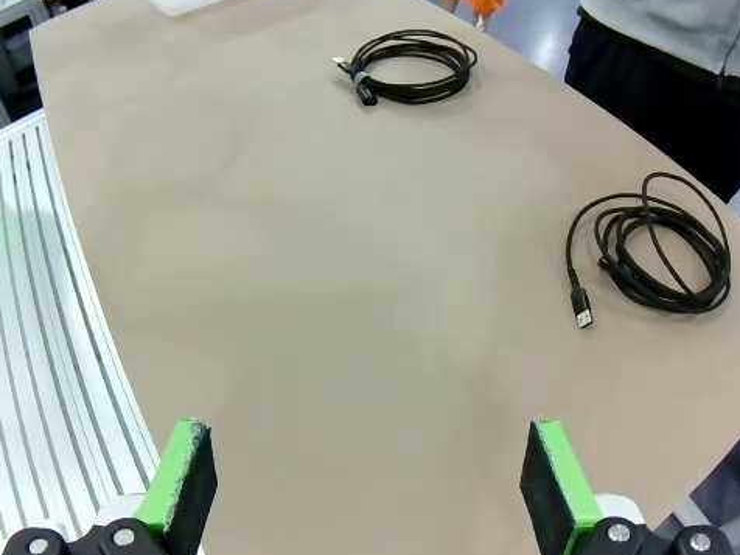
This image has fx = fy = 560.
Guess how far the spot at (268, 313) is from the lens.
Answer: Approx. 45.6 centimeters.
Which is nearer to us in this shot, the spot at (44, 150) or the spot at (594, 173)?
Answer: The spot at (594, 173).
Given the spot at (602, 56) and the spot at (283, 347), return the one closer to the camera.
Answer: The spot at (283, 347).
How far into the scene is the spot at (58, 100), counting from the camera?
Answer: Approx. 69.6 centimeters.
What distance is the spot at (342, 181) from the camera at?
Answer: Approx. 55.2 centimeters.
